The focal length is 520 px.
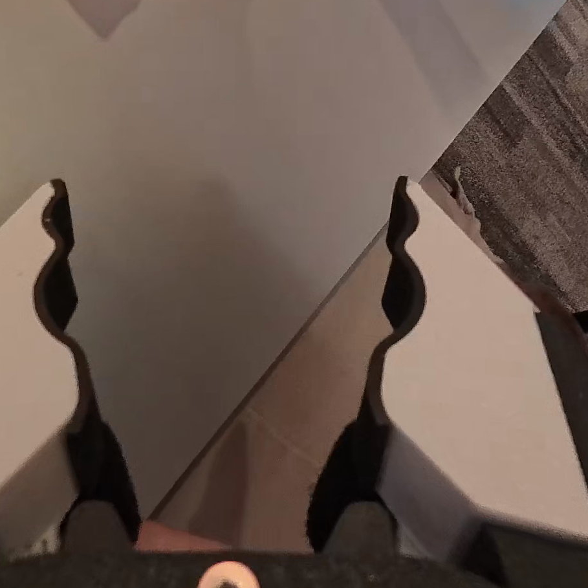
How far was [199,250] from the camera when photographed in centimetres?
22.2

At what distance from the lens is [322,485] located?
0.246m

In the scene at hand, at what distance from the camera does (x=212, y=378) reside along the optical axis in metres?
0.215

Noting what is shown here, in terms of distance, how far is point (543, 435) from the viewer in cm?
7.6

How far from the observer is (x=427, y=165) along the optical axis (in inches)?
12.39

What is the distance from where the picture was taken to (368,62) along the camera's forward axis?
0.305 metres

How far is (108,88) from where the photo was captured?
211mm

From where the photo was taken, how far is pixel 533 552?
6.4cm

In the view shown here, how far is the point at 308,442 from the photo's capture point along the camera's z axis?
24.9 centimetres
